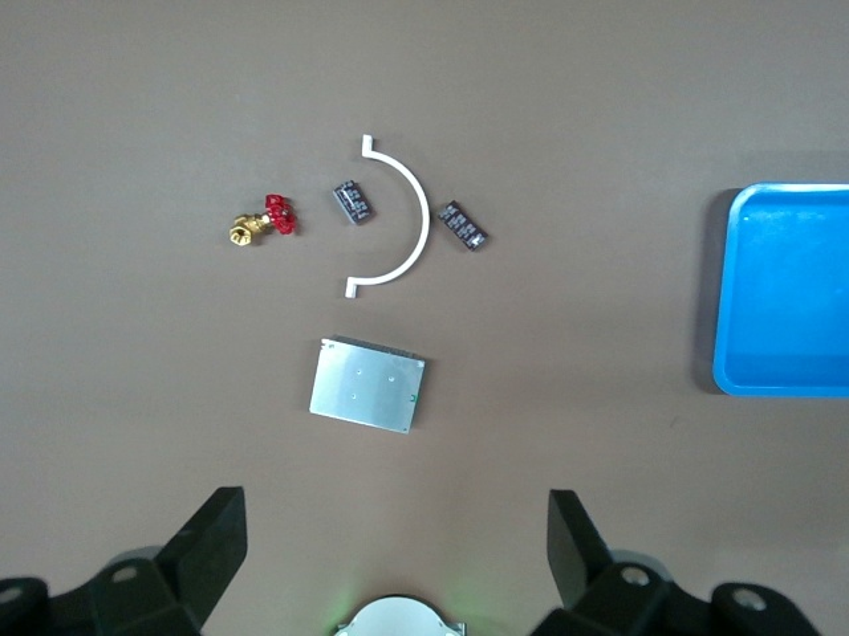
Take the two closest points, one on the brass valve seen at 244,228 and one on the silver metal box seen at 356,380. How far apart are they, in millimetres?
148
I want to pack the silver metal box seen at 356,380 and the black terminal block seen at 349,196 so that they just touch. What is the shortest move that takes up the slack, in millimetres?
140
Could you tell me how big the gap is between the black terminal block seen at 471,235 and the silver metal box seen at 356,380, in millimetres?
146
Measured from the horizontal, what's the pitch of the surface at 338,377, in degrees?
0
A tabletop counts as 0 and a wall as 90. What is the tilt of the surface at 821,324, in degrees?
0
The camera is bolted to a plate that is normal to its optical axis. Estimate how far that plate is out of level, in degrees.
9
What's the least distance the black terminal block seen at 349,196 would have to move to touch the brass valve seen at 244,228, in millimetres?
85
